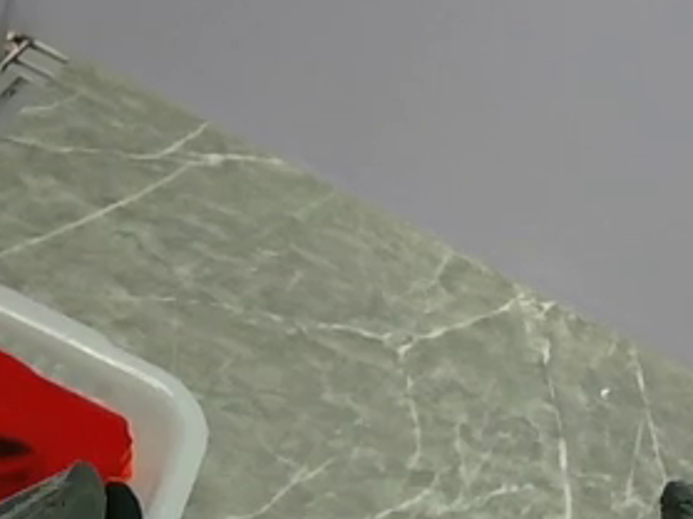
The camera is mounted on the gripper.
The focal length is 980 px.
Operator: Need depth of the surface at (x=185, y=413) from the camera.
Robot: 0.451m.
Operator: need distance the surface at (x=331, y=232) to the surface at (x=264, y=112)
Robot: 0.115m.
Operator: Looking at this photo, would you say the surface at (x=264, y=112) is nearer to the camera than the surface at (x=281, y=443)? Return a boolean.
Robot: False
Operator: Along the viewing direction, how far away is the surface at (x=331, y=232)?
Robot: 0.788m.
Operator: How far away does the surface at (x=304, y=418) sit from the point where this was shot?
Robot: 0.629m.
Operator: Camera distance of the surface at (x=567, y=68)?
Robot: 0.749m.
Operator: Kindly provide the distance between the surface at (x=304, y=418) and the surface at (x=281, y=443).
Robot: 0.030m.
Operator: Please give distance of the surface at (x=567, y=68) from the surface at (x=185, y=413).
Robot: 0.441m.
